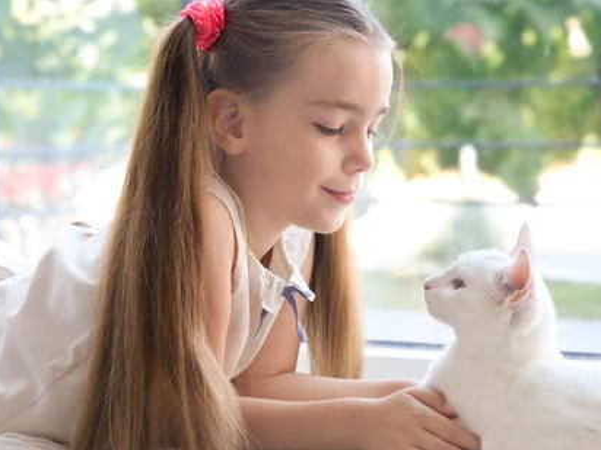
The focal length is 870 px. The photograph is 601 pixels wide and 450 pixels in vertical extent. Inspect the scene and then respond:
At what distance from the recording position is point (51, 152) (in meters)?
2.01

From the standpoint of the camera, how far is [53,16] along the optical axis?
78.0 inches

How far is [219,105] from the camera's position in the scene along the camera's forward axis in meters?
1.03

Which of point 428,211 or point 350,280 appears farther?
point 428,211

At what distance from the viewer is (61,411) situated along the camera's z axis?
39.4 inches

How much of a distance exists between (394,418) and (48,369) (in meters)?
0.41

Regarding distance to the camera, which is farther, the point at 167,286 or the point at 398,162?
the point at 398,162

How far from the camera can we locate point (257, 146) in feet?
3.38

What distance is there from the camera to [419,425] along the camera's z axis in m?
0.88

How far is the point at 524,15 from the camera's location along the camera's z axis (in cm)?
172

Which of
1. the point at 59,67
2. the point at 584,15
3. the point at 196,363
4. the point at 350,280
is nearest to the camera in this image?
the point at 196,363

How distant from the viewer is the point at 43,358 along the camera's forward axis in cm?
103

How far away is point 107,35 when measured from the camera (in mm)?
2009

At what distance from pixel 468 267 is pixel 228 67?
14.8 inches

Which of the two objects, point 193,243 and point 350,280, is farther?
point 350,280

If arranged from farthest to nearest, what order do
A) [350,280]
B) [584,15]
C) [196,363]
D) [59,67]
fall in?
[59,67]
[584,15]
[350,280]
[196,363]

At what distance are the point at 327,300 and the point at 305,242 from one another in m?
0.09

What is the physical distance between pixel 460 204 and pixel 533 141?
7.5 inches

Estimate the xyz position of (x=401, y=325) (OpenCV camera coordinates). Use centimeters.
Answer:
(19, 18, 160)

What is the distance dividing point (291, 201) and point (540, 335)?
332mm

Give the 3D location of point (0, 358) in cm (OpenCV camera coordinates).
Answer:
(-37, 16, 105)

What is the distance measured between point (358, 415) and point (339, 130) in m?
0.32

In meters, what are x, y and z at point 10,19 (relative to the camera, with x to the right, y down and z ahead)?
(-0.66, -0.47, 1.96)
